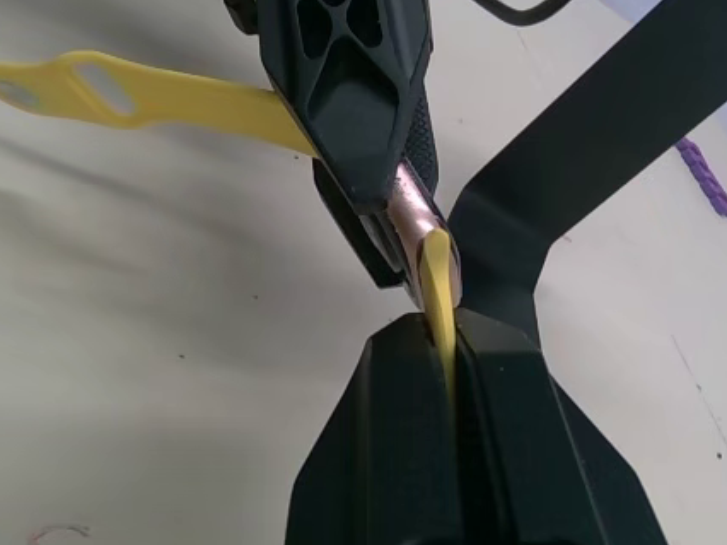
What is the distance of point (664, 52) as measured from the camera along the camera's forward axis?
22.0 centimetres

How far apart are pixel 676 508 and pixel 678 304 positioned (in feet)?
0.524

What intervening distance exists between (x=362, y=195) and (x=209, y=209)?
11.6 cm

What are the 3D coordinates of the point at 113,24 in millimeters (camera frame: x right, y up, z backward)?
(-88, 87, -232)

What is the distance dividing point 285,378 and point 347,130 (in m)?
0.098

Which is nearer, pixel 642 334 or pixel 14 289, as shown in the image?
pixel 14 289

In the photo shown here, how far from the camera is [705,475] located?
0.952ft

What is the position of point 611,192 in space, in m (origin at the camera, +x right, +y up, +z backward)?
(0.099, 0.032, -0.265)

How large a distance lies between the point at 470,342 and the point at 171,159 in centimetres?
15.6

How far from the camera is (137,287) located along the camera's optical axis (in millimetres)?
174

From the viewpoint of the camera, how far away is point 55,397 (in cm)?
14.5

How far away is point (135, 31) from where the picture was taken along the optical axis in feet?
0.777

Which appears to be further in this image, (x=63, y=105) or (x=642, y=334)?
(x=642, y=334)

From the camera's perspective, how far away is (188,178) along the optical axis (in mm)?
209

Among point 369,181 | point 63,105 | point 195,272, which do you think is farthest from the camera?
point 195,272

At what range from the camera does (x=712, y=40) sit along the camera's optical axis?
21.3 cm

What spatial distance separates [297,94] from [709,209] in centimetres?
54.2

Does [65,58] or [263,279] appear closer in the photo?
[65,58]

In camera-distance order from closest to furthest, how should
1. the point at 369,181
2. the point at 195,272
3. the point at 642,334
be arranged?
the point at 369,181, the point at 195,272, the point at 642,334

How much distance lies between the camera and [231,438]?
0.164m

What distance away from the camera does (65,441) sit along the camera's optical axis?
0.141 m

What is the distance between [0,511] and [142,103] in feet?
0.271

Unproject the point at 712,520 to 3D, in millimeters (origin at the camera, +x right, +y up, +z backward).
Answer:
(143, -102, -271)
